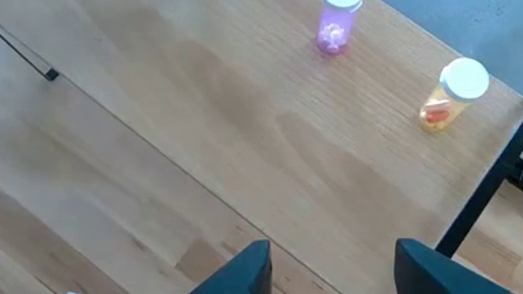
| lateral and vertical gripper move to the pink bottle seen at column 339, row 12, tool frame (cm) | 1.4 to the right, 5.7 up |
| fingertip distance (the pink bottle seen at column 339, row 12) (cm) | 21.1 |
